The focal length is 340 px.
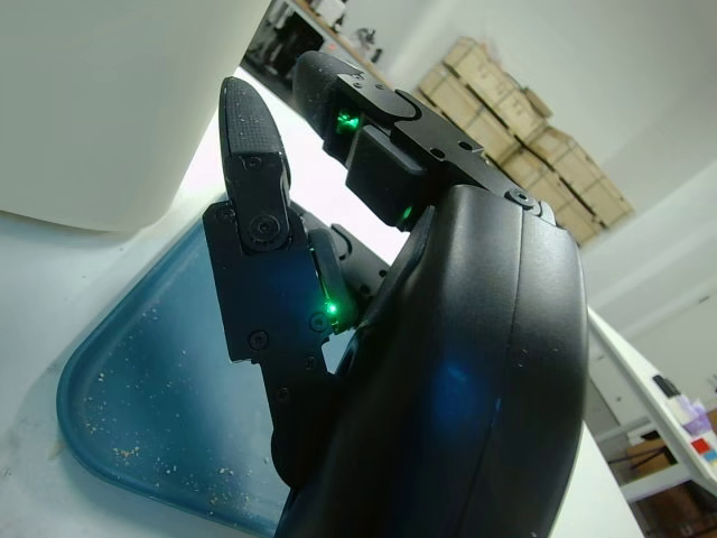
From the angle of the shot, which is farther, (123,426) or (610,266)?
(610,266)

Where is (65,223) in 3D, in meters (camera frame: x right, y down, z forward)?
(-0.130, -0.018, 0.155)

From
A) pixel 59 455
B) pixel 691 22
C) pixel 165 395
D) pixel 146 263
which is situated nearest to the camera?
pixel 59 455

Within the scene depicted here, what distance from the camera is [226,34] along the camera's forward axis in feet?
0.421

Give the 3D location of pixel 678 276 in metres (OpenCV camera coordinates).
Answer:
(3.017, 0.120, 2.992)

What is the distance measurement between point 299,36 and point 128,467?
13.396 ft

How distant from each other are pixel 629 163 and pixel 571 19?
1.360m

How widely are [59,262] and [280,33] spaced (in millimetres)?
4108

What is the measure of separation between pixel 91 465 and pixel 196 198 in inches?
6.98

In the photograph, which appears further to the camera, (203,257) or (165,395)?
(203,257)

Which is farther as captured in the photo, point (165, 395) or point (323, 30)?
point (323, 30)

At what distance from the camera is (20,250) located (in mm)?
145

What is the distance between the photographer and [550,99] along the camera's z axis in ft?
10.053

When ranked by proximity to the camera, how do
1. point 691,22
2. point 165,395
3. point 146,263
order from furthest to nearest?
1. point 691,22
2. point 146,263
3. point 165,395

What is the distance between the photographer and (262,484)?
5.80 inches

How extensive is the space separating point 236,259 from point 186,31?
0.100 meters

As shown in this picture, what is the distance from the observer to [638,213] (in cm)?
306.2

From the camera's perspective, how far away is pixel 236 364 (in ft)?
0.585

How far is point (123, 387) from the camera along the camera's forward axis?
0.136 meters

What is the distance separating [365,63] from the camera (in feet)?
11.031

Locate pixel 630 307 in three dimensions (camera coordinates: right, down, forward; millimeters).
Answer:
(2720, 427, 3189)

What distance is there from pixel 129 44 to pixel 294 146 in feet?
1.081

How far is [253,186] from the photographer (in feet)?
0.260
